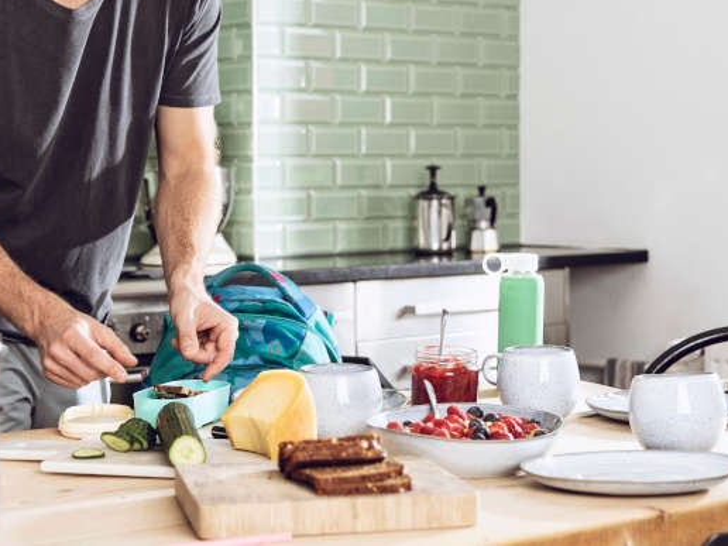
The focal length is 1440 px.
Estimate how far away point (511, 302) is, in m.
2.244
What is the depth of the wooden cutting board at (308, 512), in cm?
136.8
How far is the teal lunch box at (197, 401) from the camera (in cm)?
183.3
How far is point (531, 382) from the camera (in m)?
1.881
